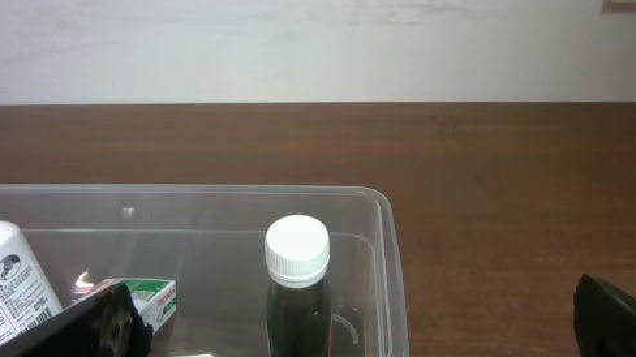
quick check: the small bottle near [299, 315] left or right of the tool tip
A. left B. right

A.

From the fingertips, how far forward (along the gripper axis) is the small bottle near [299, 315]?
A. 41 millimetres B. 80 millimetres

B.

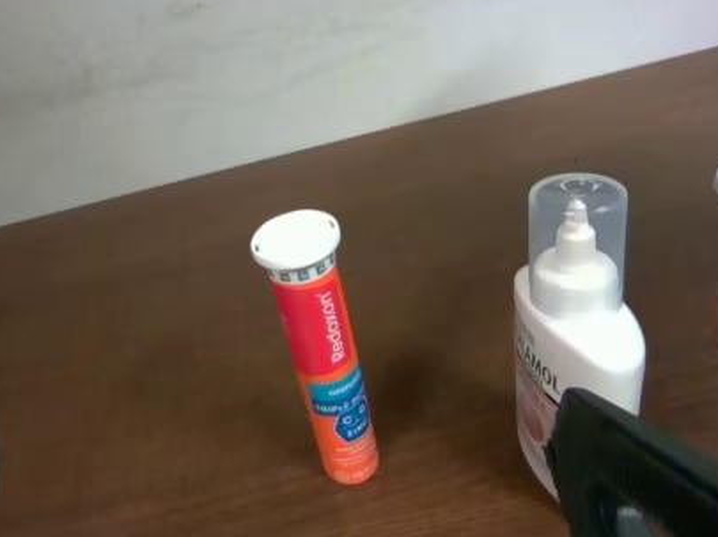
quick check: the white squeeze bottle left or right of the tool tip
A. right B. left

A.

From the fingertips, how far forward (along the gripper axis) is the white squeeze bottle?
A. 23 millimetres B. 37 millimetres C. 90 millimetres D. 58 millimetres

C.

